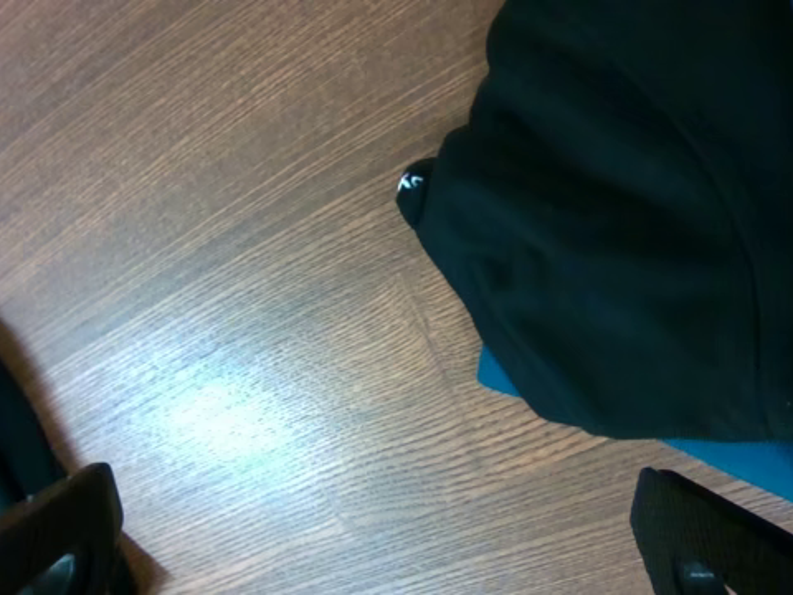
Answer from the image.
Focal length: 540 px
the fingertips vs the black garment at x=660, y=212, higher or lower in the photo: Lower.
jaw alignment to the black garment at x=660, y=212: Right by 96 millimetres, up by 20 millimetres.
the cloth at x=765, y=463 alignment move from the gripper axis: Right by 137 millimetres, down by 65 millimetres.
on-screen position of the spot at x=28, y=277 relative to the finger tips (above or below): Above.
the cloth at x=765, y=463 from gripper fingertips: 172 millimetres.
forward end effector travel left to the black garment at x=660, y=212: 113 millimetres.
